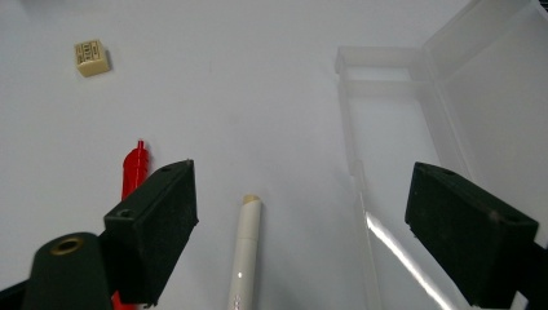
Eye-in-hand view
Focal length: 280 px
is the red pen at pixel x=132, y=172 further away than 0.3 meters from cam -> no
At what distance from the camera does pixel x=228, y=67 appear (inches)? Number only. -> 10.0
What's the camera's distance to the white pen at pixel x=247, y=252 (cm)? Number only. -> 15.8
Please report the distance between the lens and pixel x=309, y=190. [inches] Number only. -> 7.5
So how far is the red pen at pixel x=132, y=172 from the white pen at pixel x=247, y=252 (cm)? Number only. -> 9.4
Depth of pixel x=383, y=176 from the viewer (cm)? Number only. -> 19.6
